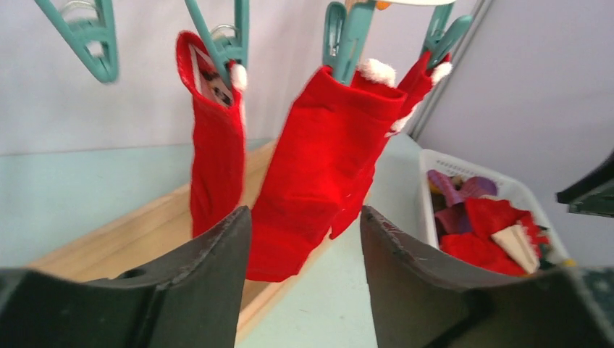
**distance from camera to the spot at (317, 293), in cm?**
48.4 cm

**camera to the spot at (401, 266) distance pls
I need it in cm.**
8.3 cm

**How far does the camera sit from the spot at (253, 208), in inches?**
9.8 in

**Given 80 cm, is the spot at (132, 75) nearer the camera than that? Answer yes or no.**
yes

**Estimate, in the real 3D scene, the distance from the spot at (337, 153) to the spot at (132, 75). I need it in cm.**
47.4 cm

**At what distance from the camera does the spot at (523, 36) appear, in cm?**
72.7 cm

